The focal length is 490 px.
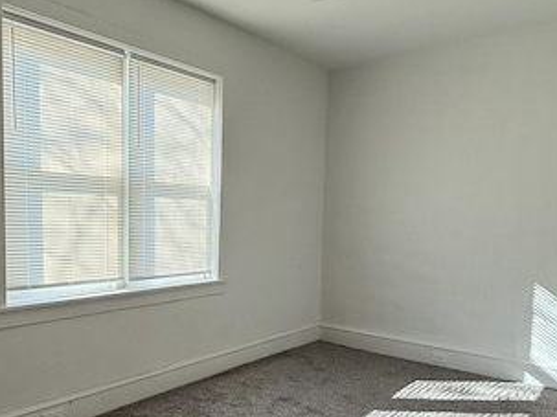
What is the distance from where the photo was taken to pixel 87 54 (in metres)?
2.82

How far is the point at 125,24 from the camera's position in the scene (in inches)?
118

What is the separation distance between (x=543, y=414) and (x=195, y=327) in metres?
2.32

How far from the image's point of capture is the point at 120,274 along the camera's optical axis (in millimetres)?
3019

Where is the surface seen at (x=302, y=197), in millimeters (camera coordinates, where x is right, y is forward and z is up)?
(173, 4682, 78)

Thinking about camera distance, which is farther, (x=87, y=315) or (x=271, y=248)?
(x=271, y=248)

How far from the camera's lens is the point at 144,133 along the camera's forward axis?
10.5 ft

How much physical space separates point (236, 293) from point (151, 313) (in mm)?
902

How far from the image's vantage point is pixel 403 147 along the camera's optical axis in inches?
180

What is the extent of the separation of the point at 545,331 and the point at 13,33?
13.3ft

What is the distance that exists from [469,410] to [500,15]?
2703mm

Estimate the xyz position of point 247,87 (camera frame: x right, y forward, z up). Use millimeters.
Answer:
(-291, 4026, 942)

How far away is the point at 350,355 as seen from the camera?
4.45 m

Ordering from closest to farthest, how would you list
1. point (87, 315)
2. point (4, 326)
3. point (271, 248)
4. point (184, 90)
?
point (4, 326)
point (87, 315)
point (184, 90)
point (271, 248)

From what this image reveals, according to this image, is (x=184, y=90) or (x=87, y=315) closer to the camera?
(x=87, y=315)

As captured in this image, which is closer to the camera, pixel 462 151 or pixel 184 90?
pixel 184 90

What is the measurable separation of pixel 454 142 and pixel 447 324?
149 centimetres

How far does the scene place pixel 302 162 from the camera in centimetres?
467

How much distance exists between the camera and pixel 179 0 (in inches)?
133

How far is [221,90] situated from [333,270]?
2.12 m

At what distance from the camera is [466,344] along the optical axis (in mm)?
4215

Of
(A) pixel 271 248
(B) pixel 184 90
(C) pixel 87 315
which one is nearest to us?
(C) pixel 87 315

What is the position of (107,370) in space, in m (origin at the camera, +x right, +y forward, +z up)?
(-1.07, 2.83, -1.00)
